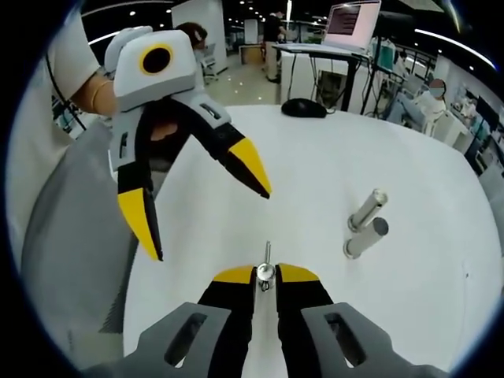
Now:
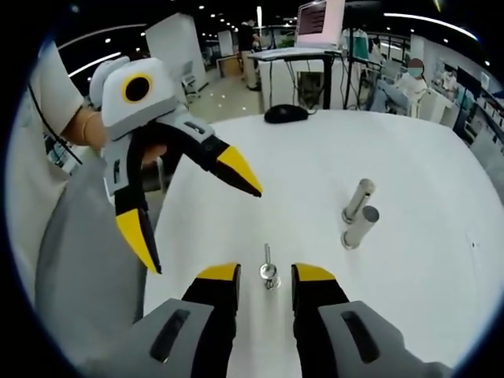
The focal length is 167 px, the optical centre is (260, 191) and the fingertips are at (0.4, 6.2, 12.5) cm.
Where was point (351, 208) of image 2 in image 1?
[359, 216]
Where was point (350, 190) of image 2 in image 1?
[360, 197]
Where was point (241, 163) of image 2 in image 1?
[253, 158]
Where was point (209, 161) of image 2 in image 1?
[220, 150]
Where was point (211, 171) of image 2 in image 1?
[220, 160]
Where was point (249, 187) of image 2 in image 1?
[258, 185]
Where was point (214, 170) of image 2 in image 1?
[223, 160]
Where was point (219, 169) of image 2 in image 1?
[228, 160]
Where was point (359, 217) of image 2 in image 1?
[368, 228]
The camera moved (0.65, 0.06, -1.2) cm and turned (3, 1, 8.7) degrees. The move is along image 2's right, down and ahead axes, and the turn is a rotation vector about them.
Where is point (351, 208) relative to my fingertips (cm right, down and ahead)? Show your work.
Same point in image 1: (359, 216)
Lens distortion: too large to triangulate
Estimated depth ≈ 18.2 cm
Right of the camera ≈ 11.1 cm
Down from the camera ≈ 2.1 cm
Offset = (right, down, depth) - fingertips = (11.1, 2.1, 18.2) - (0.4, 6.2, 12.5) = (10.7, -4.1, 5.7) cm
Between the fingers? no
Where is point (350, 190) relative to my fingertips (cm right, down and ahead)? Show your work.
Same point in image 1: (360, 197)
Lens distortion: too large to triangulate
Estimated depth ≈ 22.9 cm
Right of the camera ≈ 13.6 cm
Down from the camera ≈ -0.2 cm
Offset = (right, down, depth) - fingertips = (13.6, -0.2, 22.9) - (0.4, 6.2, 12.5) = (13.2, -6.4, 10.4) cm
Between the fingers? no
